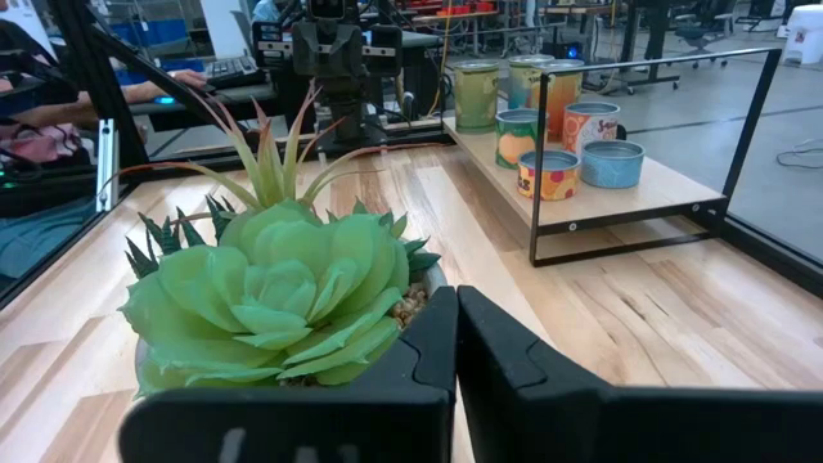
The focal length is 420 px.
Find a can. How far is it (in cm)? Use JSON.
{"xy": [476, 89], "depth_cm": 62.2}
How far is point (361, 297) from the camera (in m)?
0.127
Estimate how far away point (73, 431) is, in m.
0.269
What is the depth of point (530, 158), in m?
0.440
